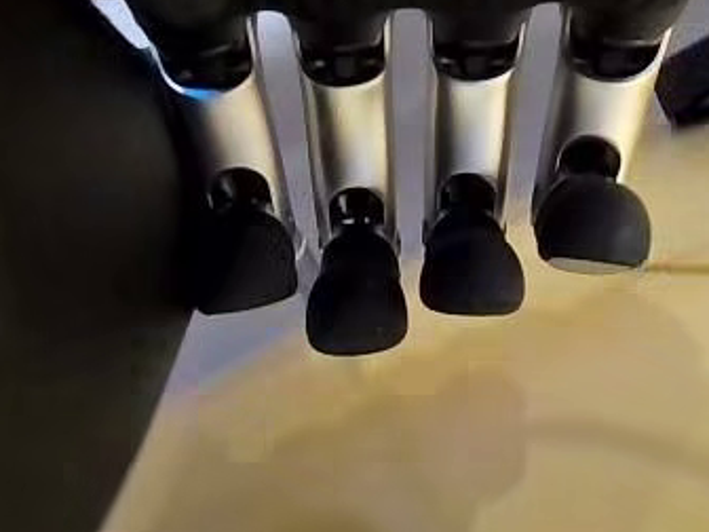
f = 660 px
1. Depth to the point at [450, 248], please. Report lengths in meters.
0.118
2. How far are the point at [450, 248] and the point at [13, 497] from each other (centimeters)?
7.5
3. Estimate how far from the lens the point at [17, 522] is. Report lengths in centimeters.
6.9
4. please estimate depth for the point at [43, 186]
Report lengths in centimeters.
7.0
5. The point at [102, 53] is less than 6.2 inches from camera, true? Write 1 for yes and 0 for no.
1
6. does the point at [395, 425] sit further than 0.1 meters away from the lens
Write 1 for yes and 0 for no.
1
